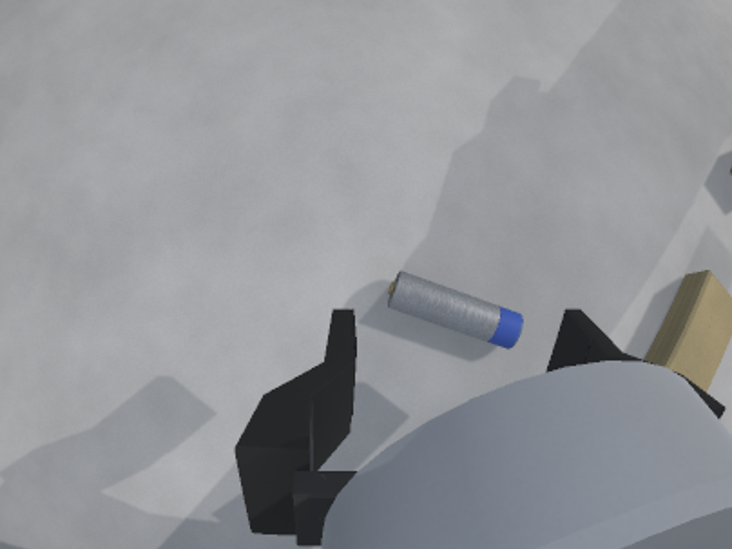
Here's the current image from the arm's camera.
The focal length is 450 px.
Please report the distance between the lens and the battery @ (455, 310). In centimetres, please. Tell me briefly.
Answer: Relative to the camera, the battery @ (455, 310) sits at a depth of 15.7 cm.
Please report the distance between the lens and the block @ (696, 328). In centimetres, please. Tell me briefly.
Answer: Relative to the camera, the block @ (696, 328) sits at a depth of 15.7 cm.
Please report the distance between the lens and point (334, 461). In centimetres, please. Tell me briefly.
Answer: Relative to the camera, point (334, 461) sits at a depth of 16.1 cm.
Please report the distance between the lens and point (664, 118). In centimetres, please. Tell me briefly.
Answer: Relative to the camera, point (664, 118) sits at a depth of 19.2 cm.
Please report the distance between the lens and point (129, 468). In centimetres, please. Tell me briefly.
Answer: Relative to the camera, point (129, 468) sits at a depth of 15.4 cm.
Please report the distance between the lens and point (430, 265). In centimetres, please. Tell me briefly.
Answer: Relative to the camera, point (430, 265) sits at a depth of 17.3 cm.
